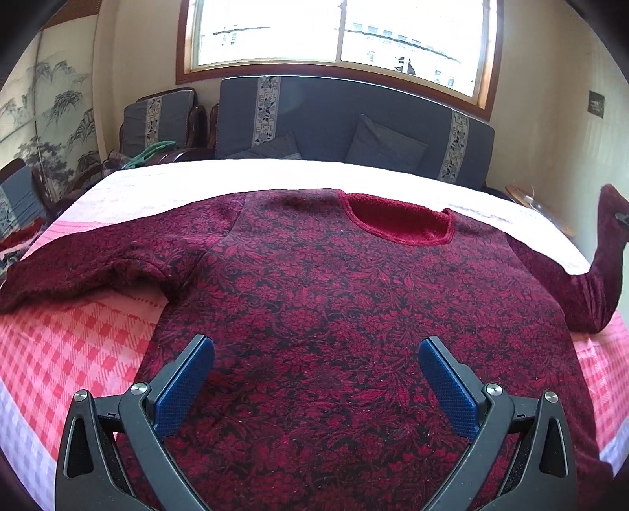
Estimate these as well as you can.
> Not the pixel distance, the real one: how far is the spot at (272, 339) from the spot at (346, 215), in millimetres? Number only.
175
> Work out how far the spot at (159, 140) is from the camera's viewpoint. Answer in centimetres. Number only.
102.8
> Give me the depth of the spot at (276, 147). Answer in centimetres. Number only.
106.4
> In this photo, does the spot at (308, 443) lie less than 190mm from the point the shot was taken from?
Yes
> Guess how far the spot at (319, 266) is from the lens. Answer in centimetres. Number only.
20.7
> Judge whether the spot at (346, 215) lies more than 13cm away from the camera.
Yes
